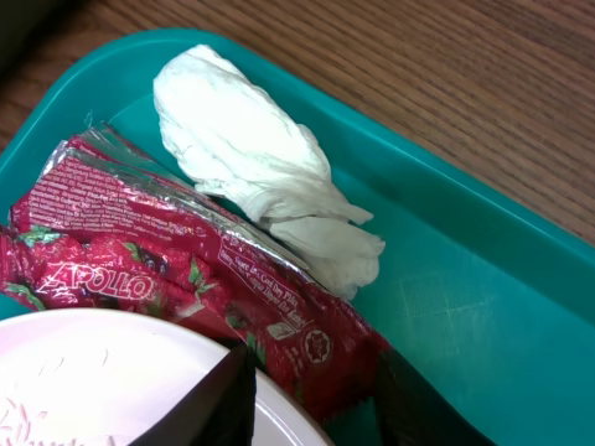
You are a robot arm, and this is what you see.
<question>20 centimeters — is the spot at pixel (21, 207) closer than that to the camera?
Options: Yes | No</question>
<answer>Yes</answer>
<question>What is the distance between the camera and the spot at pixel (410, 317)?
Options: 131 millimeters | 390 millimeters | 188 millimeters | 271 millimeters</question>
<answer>131 millimeters</answer>
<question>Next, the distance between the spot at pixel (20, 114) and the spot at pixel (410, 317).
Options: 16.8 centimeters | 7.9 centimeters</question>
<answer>16.8 centimeters</answer>
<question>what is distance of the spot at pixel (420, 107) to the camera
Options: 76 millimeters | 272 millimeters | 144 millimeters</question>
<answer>144 millimeters</answer>
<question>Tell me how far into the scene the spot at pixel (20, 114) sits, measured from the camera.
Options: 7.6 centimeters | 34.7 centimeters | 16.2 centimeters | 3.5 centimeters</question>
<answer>16.2 centimeters</answer>
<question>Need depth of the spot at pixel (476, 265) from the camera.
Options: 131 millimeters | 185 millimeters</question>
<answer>131 millimeters</answer>
